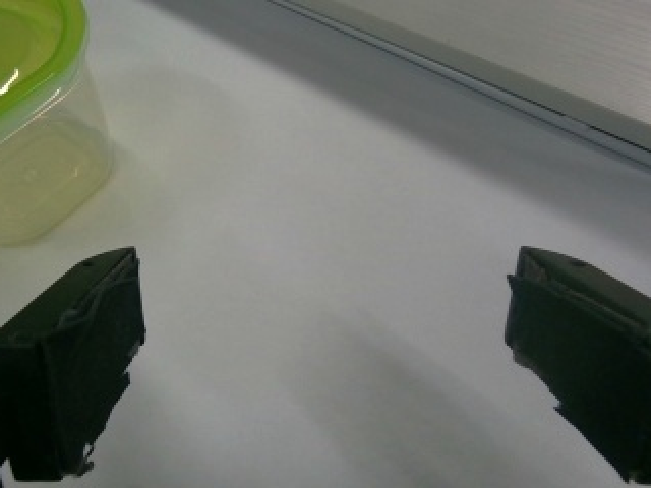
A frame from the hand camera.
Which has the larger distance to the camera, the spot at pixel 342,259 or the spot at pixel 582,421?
spot at pixel 342,259
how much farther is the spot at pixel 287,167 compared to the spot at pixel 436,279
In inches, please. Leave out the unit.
1.1
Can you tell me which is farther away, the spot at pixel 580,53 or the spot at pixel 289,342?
spot at pixel 580,53
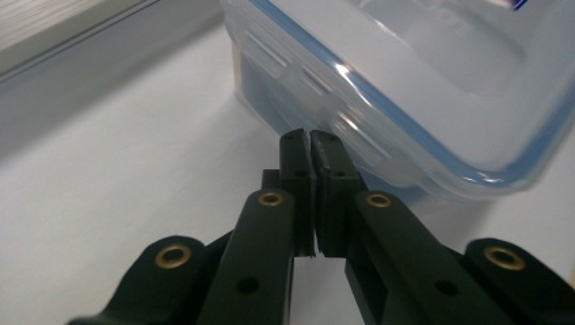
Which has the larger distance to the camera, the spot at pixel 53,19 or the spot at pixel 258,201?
spot at pixel 53,19
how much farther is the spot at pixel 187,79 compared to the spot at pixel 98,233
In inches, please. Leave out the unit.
1.6
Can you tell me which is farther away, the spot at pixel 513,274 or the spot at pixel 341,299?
spot at pixel 341,299
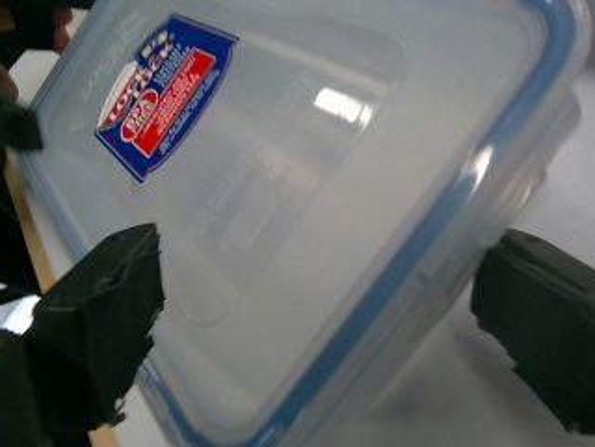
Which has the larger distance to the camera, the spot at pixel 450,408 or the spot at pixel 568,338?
spot at pixel 450,408
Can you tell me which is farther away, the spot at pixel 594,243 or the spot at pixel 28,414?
spot at pixel 594,243
